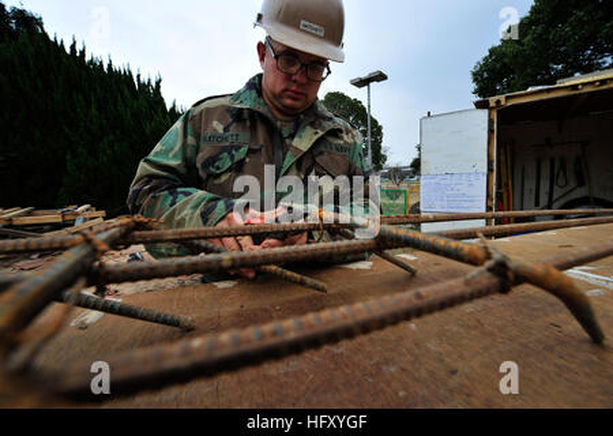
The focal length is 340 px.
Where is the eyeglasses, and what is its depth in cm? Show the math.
Location: (297, 66)
Edge pixels: (266, 44), (328, 75)
Apparent size = √((328 - 266)² + (75 - 44)²) = 69 px
Actual size ≈ 14.1 cm
Depth = focal length × actual size / apparent size = 340 × 14.1 / 69 = 69.5 cm
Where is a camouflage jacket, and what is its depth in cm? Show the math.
Location: (234, 154)
Edge pixels: (131, 187), (349, 124)
Apparent size = √((349 - 131)² + (187 - 124)²) = 227 px
Actual size ≈ 47.6 cm
Depth = focal length × actual size / apparent size = 340 × 47.6 / 227 = 71.3 cm
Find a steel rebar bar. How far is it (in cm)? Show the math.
Location: (382, 254)
Edge pixels: (337, 230), (416, 273)
Apparent size = √((416 - 337)² + (273 - 230)²) = 90 px
Actual size ≈ 13.0 cm
Depth = focal length × actual size / apparent size = 340 × 13.0 / 90 = 49.1 cm
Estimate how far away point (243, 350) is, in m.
0.213
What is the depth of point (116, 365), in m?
0.200
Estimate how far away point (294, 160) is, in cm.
72.3
